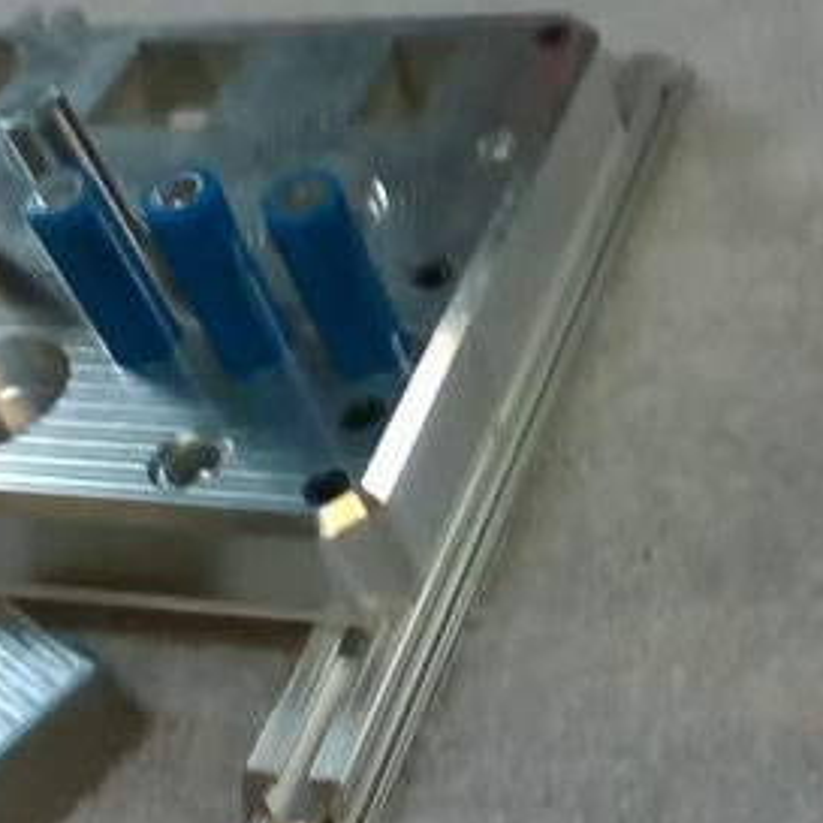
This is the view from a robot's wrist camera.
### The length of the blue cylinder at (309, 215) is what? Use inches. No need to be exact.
2 in end to end.

